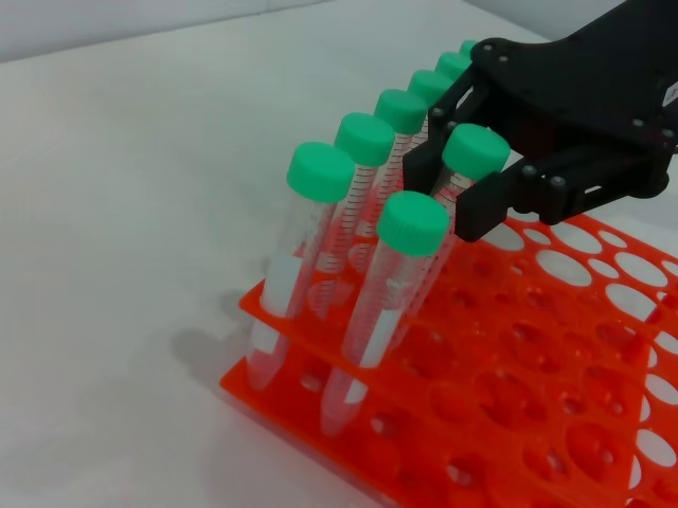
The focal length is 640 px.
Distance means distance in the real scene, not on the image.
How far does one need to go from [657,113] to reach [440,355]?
0.383ft

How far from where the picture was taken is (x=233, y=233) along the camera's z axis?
35.5 cm

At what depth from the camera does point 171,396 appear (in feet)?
0.858

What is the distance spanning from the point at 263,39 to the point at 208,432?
0.427 m

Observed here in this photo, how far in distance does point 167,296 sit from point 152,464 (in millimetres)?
89

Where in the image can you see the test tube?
(467, 159)

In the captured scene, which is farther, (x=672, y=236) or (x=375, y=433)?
(x=672, y=236)

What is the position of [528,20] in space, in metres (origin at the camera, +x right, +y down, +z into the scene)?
(0.268, -0.324, 0.889)

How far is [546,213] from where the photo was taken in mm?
222

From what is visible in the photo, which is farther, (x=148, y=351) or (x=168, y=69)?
(x=168, y=69)

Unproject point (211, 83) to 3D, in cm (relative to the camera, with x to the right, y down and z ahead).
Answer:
(-9.1, -13.2, 49.0)

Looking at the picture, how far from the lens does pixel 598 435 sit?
0.247 metres

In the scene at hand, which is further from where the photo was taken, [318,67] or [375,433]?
[318,67]

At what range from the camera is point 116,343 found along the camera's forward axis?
0.274 m

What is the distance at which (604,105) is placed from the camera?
0.754ft

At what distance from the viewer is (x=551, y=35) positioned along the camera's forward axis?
0.882m

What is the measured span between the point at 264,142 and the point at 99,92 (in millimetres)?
113

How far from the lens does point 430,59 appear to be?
675 millimetres
